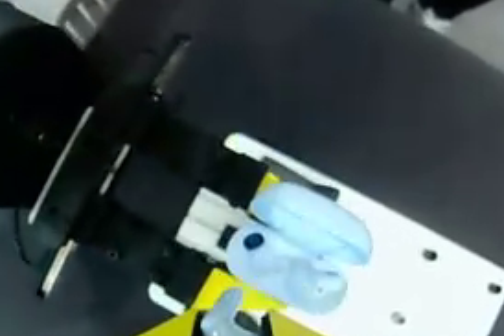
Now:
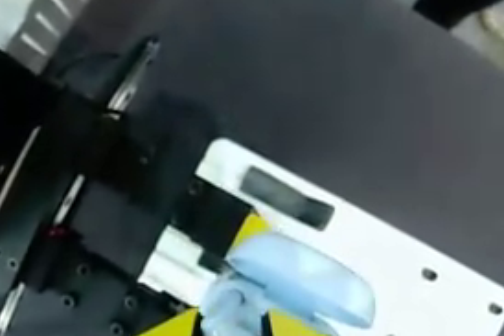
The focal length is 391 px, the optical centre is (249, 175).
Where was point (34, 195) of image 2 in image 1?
[85, 165]
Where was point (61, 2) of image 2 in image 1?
[87, 12]
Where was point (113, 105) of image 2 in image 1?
[154, 88]
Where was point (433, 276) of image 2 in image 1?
[433, 256]
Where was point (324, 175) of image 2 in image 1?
[330, 164]
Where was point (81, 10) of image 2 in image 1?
[104, 20]
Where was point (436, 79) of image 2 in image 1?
[431, 77]
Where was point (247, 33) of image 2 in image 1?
[258, 40]
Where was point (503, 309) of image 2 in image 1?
[502, 288]
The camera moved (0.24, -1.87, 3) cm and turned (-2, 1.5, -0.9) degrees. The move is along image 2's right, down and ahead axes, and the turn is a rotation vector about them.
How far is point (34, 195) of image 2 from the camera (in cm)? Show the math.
Same point in image 1: (85, 165)
Lens distortion: too large to triangulate
Depth ~ 11.3 cm
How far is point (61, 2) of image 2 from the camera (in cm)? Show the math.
Same point in image 1: (87, 12)
Lens distortion: too large to triangulate
Depth ~ 26.9 cm
